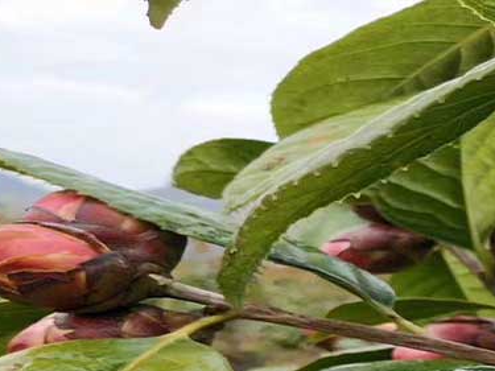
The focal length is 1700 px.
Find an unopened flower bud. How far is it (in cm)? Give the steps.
Pixel: (103, 326)
Opposite edges: (8, 345), (211, 329)
Apparent size = √((211 - 8)² + (345 - 329)²) = 204 px
Actual size ≈ 3.5 cm
Distance = focal length · actual size / apparent size = 1700 · 3.5 / 204 = 29.2 cm
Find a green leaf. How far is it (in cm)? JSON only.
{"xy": [180, 217], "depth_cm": 30.9}
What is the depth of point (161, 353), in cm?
28.3
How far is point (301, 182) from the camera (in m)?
0.246
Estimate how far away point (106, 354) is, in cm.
27.8
